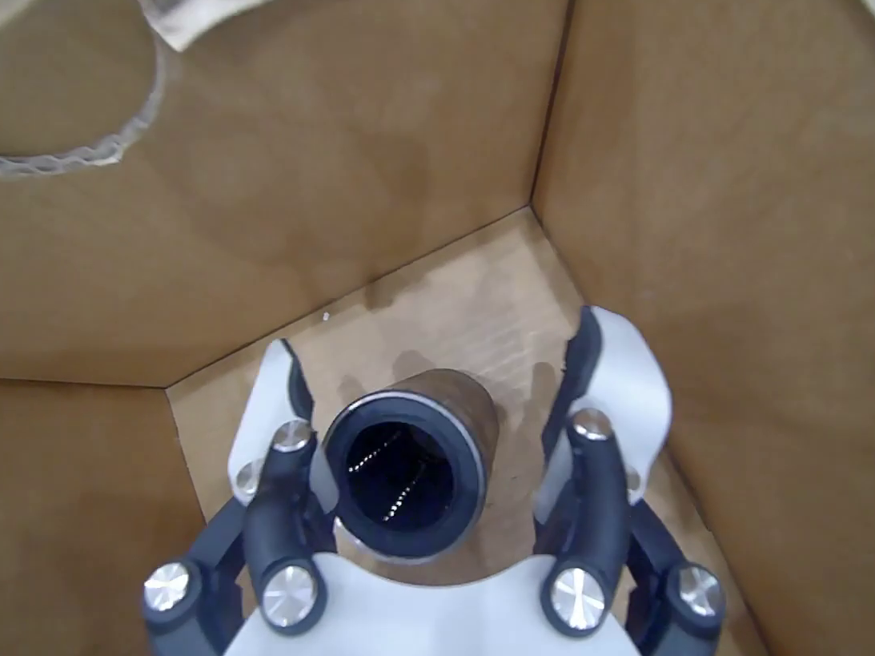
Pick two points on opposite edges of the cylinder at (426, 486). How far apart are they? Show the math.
Actual span ≈ 4.5 cm
Endpoints: (386, 389), (451, 546)
Span in the image = √((451 - 386)² + (546 - 389)²) = 170 px
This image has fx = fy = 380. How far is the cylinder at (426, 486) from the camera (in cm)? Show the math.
Depth = focal length × actual span / span in the image = 380 × 4.5 / 170 = 10.1 cm
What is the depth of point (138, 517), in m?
0.15
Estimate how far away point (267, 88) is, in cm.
7.6
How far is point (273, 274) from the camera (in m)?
0.14
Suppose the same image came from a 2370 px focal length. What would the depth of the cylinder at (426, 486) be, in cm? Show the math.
Depth = focal length × actual span / span in the image = 2370 × 4.5 / 170 = 62.7 cm
